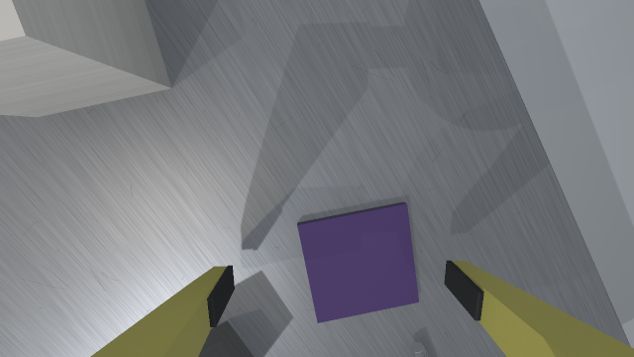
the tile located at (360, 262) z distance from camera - 11.3 cm
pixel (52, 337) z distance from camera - 11.5 cm
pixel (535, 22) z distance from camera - 85.7 cm
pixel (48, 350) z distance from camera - 11.6 cm
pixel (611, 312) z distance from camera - 13.1 cm
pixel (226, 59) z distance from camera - 9.9 cm
